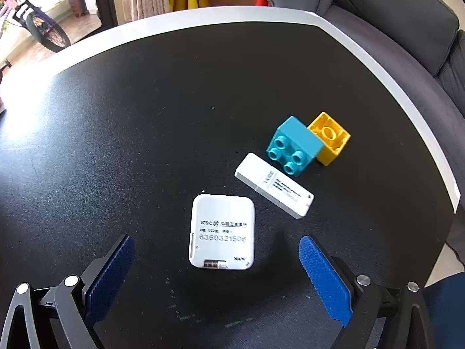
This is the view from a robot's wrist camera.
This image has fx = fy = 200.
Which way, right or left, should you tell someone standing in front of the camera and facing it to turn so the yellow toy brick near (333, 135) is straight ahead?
left

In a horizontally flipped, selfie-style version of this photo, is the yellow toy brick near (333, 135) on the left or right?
left

